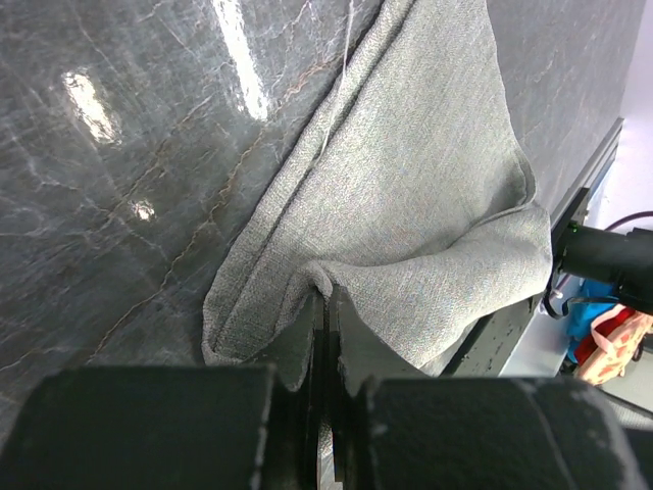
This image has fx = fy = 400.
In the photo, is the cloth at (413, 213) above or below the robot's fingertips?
above

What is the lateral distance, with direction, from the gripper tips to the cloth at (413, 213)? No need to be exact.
right by 4 centimeters

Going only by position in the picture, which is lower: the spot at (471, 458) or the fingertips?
the spot at (471, 458)

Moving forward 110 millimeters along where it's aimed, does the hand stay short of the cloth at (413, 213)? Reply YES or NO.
NO

